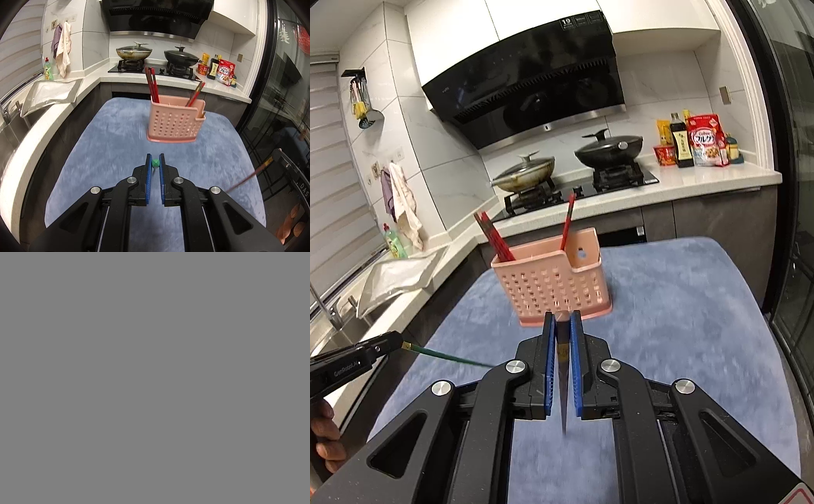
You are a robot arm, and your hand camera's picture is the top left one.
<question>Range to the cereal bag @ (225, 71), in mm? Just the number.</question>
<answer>961</answer>
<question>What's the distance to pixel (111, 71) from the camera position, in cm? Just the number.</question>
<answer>82.0</answer>
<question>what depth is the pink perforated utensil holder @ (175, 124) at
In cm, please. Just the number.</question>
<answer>37.0</answer>
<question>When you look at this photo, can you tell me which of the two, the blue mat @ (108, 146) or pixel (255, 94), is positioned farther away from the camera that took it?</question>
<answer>pixel (255, 94)</answer>
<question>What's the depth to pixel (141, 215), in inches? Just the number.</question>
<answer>8.8</answer>
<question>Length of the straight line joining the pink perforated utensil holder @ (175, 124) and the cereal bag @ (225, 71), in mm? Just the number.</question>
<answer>1030</answer>
